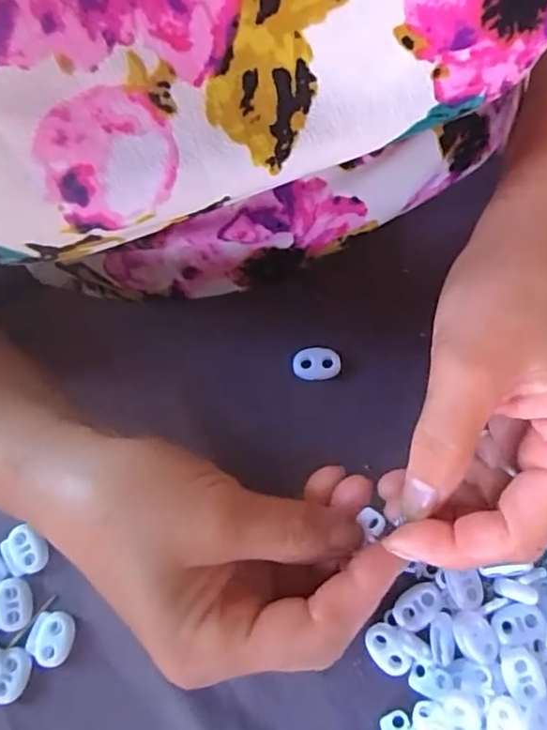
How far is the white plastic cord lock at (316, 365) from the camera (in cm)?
29.4
